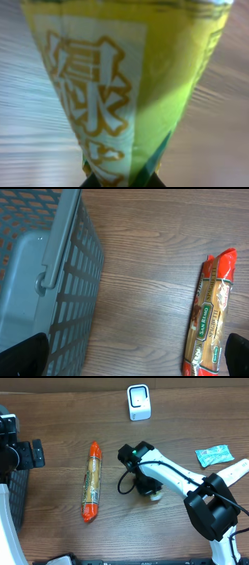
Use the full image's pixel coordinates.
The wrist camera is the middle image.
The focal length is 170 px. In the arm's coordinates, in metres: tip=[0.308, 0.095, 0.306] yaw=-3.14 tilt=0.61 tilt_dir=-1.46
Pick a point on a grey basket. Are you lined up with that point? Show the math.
Grey basket: at (29, 278)
Where the gripper would land if lowered straight down: (143, 316)
Offset right in the picture ≈ -0.298 m
Offset up in the picture ≈ 0.094 m
Picture right, in the arm's axes = (cos(yaw), sin(yaw)) = (cos(-3.14), sin(-3.14)) = (-1.000, -0.002)
Picture up, in the arm's axes = (-sin(yaw), cos(yaw)) = (0.002, -1.000)
Move = offset right × picture right + offset up × picture up = -0.298 × (-1.000, -0.002) + 0.094 × (0.002, -1.000) = (0.298, -0.093) m
New position = tip + move = (0.308, 0.095) + (0.298, -0.093) = (0.606, 0.002) m
Length of the move = √(0.298² + (-0.093)²) = 0.312 m
Lined up (within 0.02 m)? 0.312 ≥ 0.02, so no
